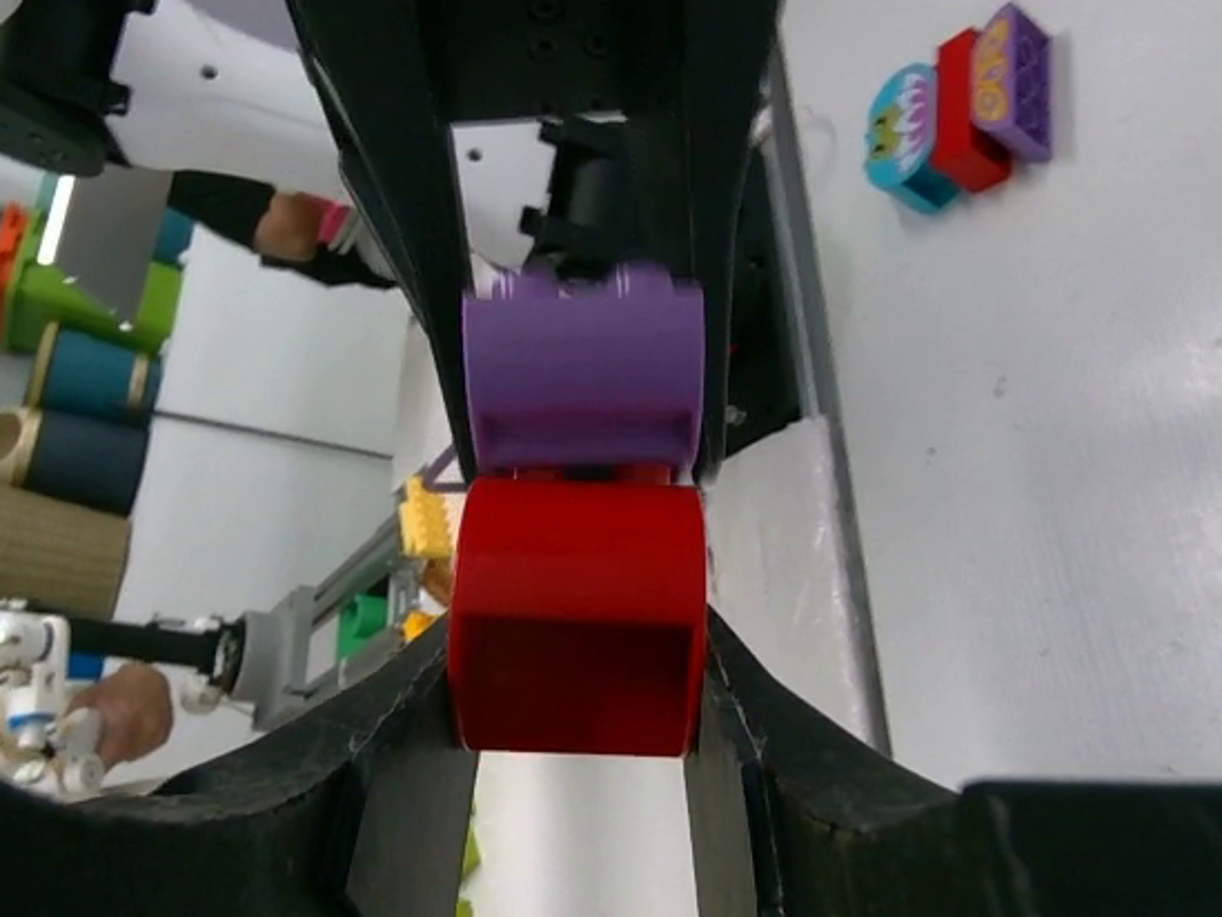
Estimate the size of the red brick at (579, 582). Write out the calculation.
True size: about 3.6 cm
Edges: (574, 752), (582, 481)
Size in the image = sqrt((582 - 574)^2 + (752 - 481)^2) = 271 px
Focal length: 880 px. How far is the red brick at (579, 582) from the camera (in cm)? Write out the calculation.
Distance from the camera = focal length * true size / size in the image = 880 * 3.6 / 271 = 11.7 cm
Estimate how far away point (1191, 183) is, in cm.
32.2
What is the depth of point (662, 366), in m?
0.113
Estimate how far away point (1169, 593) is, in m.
0.299
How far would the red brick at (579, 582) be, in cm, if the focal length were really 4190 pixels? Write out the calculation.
Distance from the camera = focal length * true size / size in the image = 4190 * 3.6 / 271 = 55.7 cm
